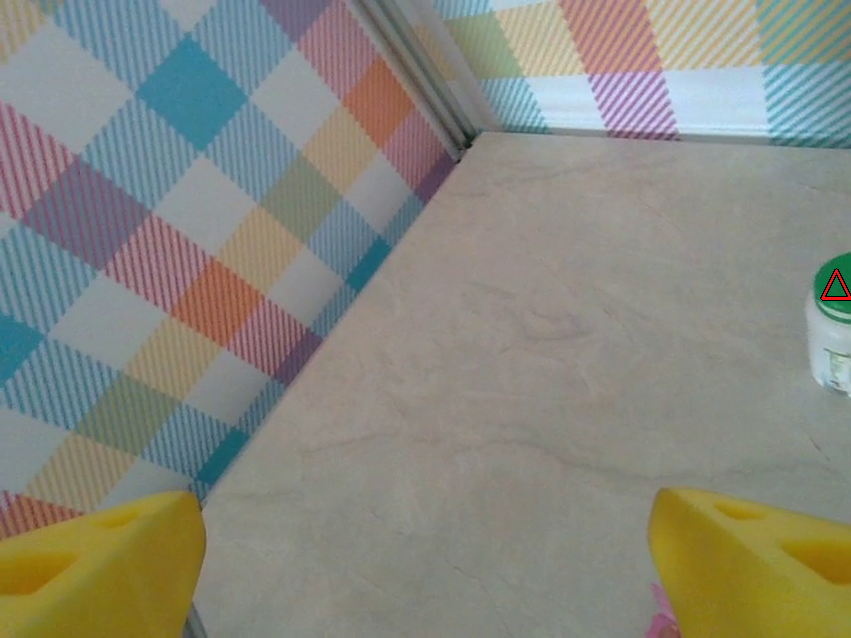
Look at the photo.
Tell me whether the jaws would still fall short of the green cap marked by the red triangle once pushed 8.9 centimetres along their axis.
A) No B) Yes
B) Yes
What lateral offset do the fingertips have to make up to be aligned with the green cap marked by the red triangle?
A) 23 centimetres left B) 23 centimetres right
B) 23 centimetres right
